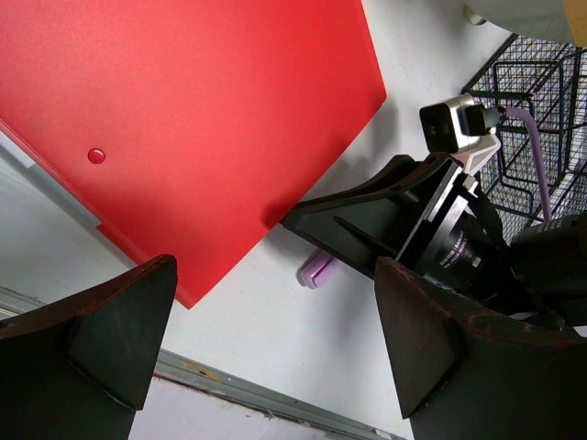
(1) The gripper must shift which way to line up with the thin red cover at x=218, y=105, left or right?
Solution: left
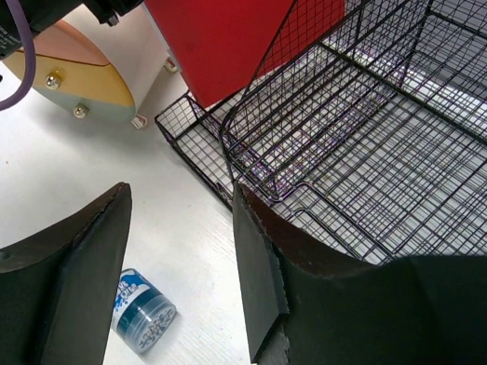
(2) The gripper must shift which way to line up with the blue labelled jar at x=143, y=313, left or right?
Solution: left
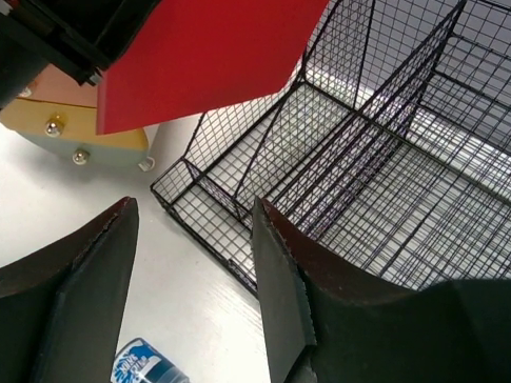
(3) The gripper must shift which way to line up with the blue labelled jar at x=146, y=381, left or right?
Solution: left
